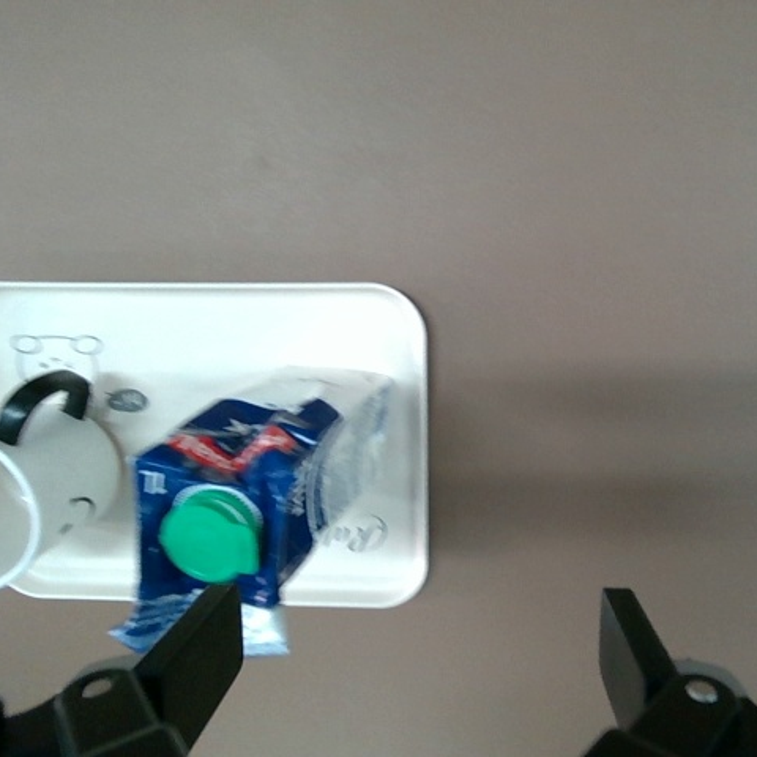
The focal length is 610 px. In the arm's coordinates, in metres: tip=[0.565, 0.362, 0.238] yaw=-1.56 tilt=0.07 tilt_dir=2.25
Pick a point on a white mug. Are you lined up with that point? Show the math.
White mug: pixel (38, 469)
Spot straight below the gripper: (466, 413)
Error right in the picture ≈ -0.240 m
Error up in the picture ≈ -0.015 m
Picture right, in the arm's axes = (cos(yaw), sin(yaw)) = (cos(-1.56), sin(-1.56)) = (0.011, -1.000)
Picture up, in the arm's axes = (-sin(yaw), cos(yaw)) = (1.000, 0.011)
Move = error right × picture right + error up × picture up = -0.240 × (0.011, -1.000) + (-0.015) × (1.000, 0.011) = (-0.018, 0.240) m
Goal = tip + move = (0.565, 0.362) + (-0.018, 0.240) = (0.547, 0.602) m
Length of the move = √((-0.018)² + 0.240²) = 0.241 m
Lined up (within 0.02 m)? 0.241 ≥ 0.02, so no
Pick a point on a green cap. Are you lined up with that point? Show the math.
Green cap: pixel (208, 535)
Spot straight below the gripper: (466, 413)
Error right in the picture ≈ -0.082 m
Error up in the picture ≈ 0.000 m
Picture right, in the arm's axes = (cos(yaw), sin(yaw)) = (cos(-1.56), sin(-1.56)) = (0.011, -1.000)
Picture up, in the arm's axes = (-sin(yaw), cos(yaw)) = (1.000, 0.011)
Move = error right × picture right + error up × picture up = -0.082 × (0.011, -1.000) + 0.000 × (1.000, 0.011) = (-0.001, 0.082) m
Goal = tip + move = (0.565, 0.362) + (-0.001, 0.082) = (0.564, 0.444) m
Length of the move = √((-0.001)² + 0.082²) = 0.082 m
Lined up (within 0.02 m)? 0.082 ≥ 0.02, so no
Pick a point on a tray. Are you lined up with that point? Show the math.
Tray: pixel (160, 347)
Spot straight below the gripper: (466, 413)
Error right in the picture ≈ -0.202 m
Error up in the picture ≈ 0.046 m
Picture right, in the arm's axes = (cos(yaw), sin(yaw)) = (cos(-1.56), sin(-1.56)) = (0.011, -1.000)
Picture up, in the arm's axes = (-sin(yaw), cos(yaw)) = (1.000, 0.011)
Move = error right × picture right + error up × picture up = -0.202 × (0.011, -1.000) + 0.046 × (1.000, 0.011) = (0.044, 0.203) m
Goal = tip + move = (0.565, 0.362) + (0.044, 0.203) = (0.609, 0.565) m
Length of the move = √(0.044² + 0.203²) = 0.208 m
Lined up (within 0.02 m)? 0.208 ≥ 0.02, so no
